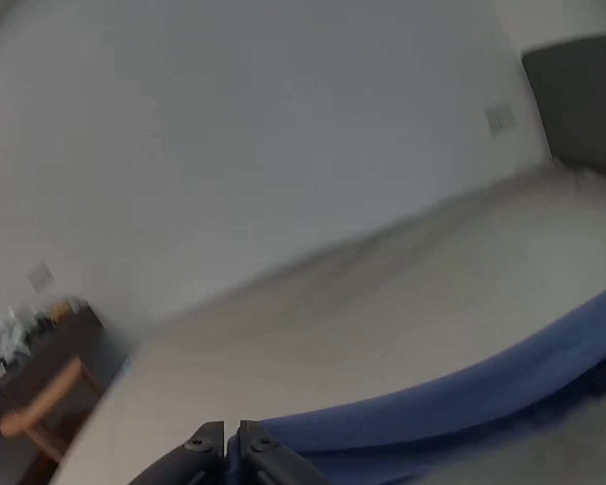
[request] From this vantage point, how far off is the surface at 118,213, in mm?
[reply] 973 mm
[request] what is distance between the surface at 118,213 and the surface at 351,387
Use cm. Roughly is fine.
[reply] 101 cm
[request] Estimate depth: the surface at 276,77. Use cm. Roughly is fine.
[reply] 93 cm
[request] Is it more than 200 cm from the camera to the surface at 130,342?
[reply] no
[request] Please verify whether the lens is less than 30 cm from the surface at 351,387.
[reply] no
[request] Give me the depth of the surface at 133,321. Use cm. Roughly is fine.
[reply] 110 cm
